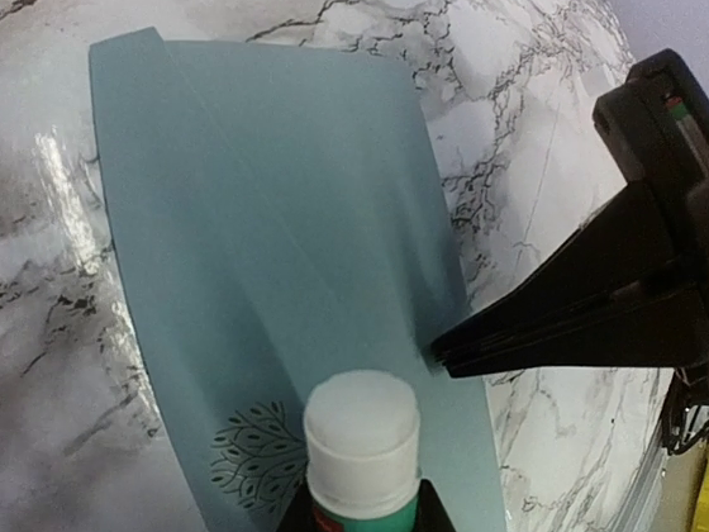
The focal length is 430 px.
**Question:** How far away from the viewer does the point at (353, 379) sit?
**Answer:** 2.5 inches.

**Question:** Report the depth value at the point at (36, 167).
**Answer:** 3.0 inches.

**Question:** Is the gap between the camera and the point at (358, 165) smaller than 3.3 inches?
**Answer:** No.

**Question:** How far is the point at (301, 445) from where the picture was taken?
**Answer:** 4.3 inches.

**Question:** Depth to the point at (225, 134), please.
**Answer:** 4.2 inches.

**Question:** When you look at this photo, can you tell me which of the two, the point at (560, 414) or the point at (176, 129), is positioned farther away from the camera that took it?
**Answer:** The point at (560, 414).

